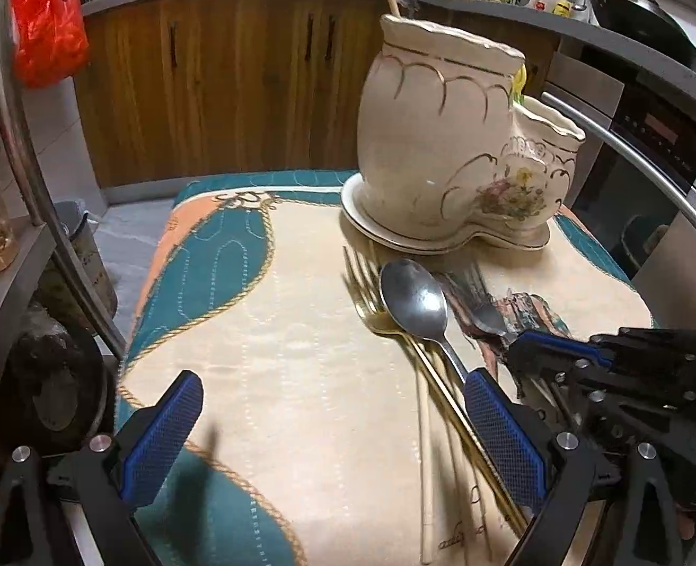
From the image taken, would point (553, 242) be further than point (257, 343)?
Yes

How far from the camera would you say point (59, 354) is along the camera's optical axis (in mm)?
421

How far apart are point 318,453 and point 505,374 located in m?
0.116

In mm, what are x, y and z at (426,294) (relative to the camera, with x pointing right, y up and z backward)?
(45, -7, -182)

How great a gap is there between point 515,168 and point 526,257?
9.8 centimetres

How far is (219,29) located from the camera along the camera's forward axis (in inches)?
26.29

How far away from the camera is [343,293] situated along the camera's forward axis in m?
0.198

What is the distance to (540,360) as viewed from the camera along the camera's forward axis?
149 millimetres

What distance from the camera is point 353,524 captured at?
111 mm

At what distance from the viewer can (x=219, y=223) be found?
0.720 feet

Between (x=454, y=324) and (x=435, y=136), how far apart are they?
110 millimetres

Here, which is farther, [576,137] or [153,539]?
[576,137]

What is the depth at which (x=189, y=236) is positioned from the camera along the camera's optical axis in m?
0.210

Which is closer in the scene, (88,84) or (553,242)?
(553,242)

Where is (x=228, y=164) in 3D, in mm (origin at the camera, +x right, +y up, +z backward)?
(-410, 410, -1023)

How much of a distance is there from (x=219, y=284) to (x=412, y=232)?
0.417ft

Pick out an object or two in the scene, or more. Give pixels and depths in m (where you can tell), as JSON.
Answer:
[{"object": "holder", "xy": [446, 148], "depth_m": 0.155}, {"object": "metal shelf post", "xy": [17, 112]}, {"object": "oven handle", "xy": [637, 159]}, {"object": "spoon", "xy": [414, 297], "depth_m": 0.183}]

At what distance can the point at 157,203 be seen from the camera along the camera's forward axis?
1.046 m
